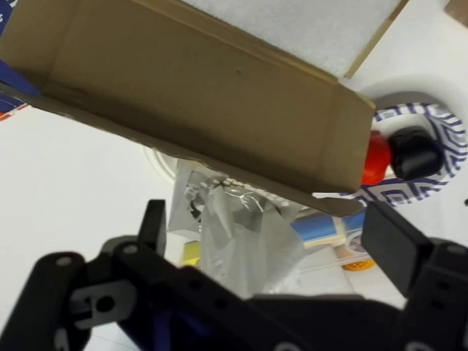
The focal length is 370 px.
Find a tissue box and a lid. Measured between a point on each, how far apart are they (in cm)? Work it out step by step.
Tissue box: at (244, 225), depth ≈ 32.9 cm
Lid: at (195, 89), depth ≈ 31.6 cm
Offset across the image ≈ 12.6 cm
Depth offset = 32.9 - 31.6 = 1.3 cm
Distance = √(offset across the image² + depth offset²) = √(12.6² + 1.3²) = 12.7 cm
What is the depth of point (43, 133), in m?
0.449
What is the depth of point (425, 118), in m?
0.403
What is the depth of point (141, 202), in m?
0.521
